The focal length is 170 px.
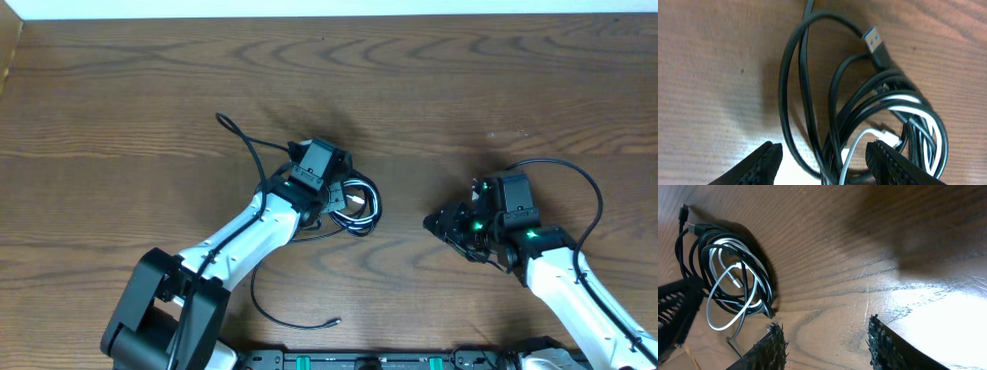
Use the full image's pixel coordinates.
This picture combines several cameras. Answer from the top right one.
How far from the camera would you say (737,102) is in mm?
121

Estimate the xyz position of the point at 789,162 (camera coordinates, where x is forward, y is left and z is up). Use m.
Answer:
(0.132, 0.027, -0.055)

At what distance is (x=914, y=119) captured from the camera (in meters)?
0.132

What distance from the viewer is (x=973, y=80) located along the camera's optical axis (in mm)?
163

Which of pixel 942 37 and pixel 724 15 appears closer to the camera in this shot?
pixel 724 15

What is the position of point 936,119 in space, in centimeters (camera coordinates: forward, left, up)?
(12.6, -8.5, -2.1)

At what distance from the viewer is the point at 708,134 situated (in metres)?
0.118

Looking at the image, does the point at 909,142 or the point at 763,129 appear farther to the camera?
the point at 909,142

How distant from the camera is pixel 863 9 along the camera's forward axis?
13.4 cm

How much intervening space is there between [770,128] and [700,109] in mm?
50

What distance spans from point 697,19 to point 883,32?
0.138m

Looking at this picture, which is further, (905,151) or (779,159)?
(905,151)

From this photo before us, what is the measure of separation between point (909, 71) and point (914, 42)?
0.99 inches

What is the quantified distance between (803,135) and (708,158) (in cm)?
7.0

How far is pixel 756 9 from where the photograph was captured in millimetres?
118

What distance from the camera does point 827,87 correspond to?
13.3 cm

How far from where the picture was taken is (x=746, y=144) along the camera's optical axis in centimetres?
12.4
